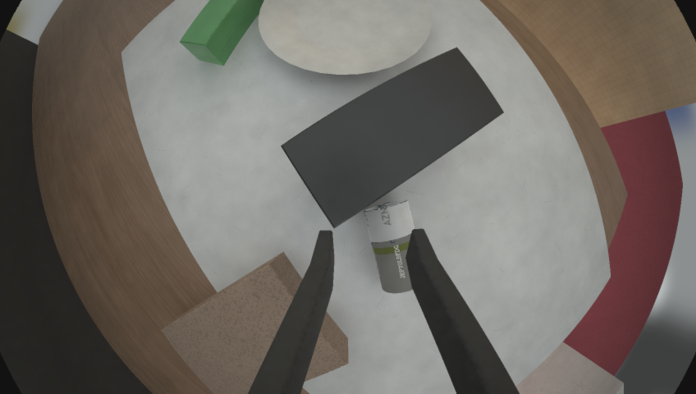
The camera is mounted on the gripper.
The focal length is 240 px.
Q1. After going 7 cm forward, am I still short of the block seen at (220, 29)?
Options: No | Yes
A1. Yes

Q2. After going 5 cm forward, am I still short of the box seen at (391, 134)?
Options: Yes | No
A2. No

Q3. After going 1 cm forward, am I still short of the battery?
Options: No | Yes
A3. Yes

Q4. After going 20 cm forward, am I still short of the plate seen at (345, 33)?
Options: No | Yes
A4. No

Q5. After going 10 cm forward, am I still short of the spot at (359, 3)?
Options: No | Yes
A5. Yes

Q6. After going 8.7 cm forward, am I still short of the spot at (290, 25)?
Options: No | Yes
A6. Yes

